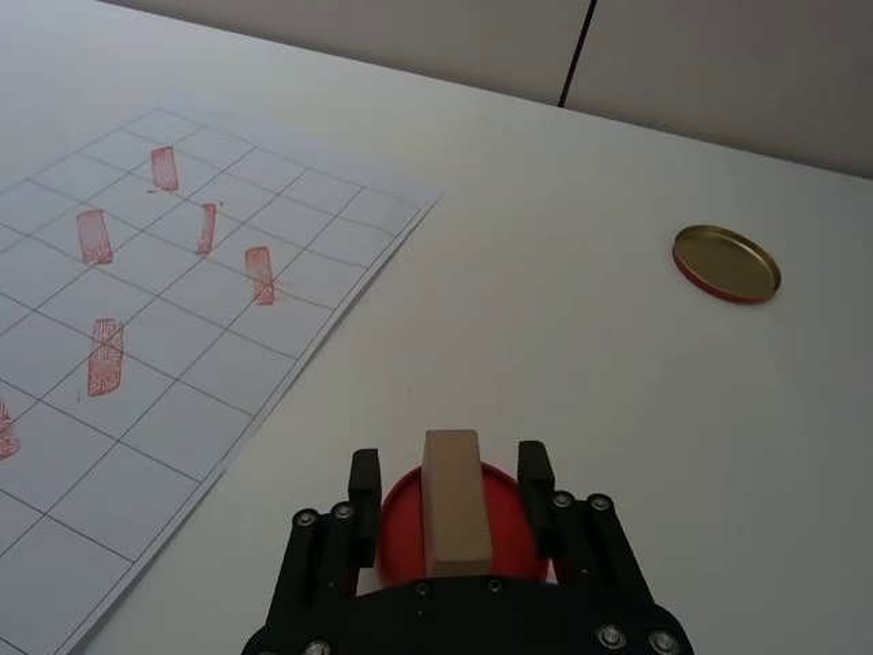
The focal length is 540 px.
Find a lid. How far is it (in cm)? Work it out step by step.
Pixel: (726, 264)
Opposite edges: (674, 239), (777, 290)
Size in pixels = sqrt((777 - 674)**2 + (290 - 239)**2) = 115 px
Actual size ~ 7.3 cm
Depth = focal length * actual size / size in pixels = 540 * 7.3 / 115 = 34.3 cm
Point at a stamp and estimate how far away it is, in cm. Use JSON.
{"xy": [453, 504], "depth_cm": 15.6}
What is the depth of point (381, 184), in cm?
35.3
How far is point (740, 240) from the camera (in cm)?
36.8
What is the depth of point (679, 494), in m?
0.26
